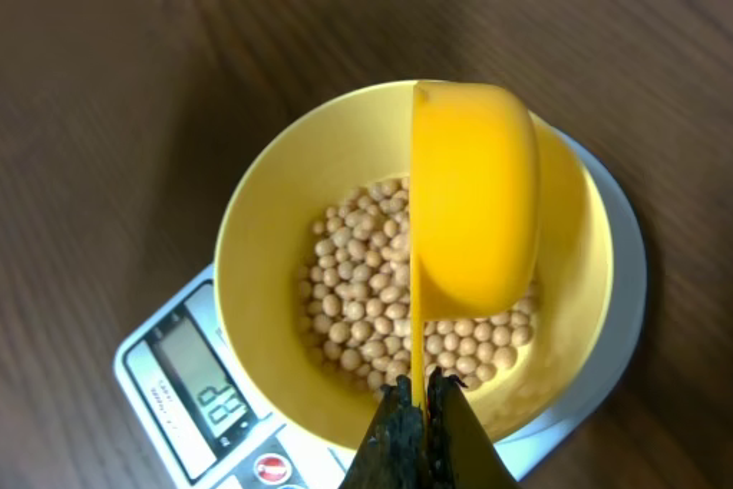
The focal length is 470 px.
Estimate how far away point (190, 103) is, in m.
0.276
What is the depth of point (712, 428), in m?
0.189
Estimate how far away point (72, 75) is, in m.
0.294
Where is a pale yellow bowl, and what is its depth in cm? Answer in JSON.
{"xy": [342, 149], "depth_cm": 17.2}
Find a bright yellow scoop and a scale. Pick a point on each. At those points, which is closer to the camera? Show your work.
Bright yellow scoop: pixel (475, 172), depth ≈ 10.1 cm
Scale: pixel (251, 468), depth ≈ 18.5 cm
Depths: 10.1 < 18.5
Closer to the camera: bright yellow scoop
